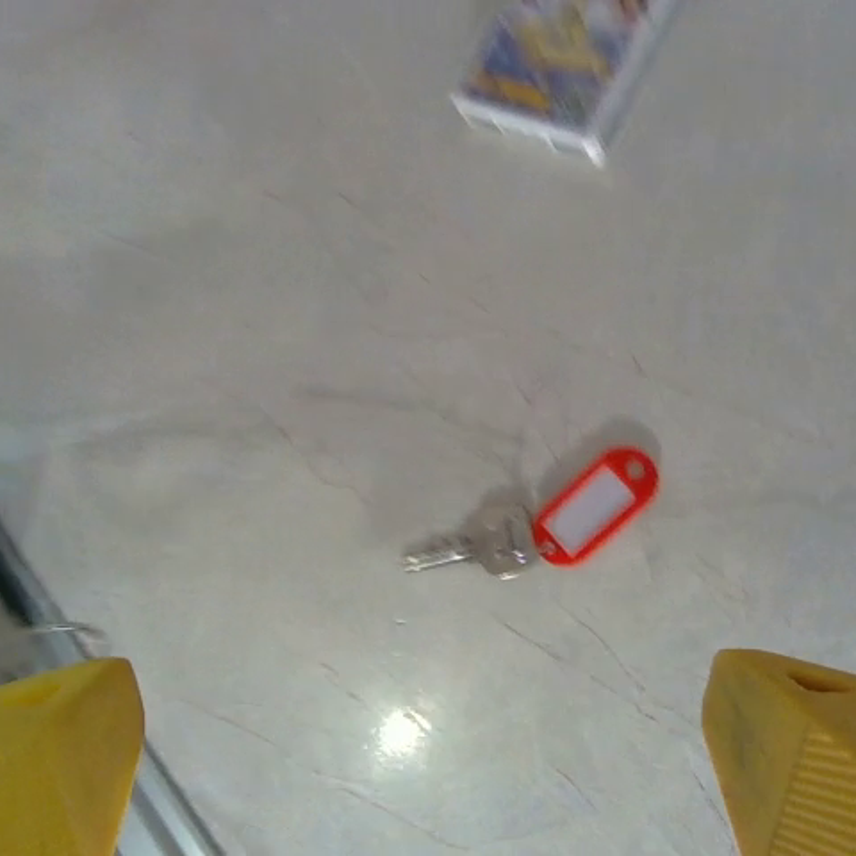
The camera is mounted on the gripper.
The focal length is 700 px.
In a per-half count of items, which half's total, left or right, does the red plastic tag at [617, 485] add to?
right
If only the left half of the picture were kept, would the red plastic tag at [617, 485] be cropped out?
yes
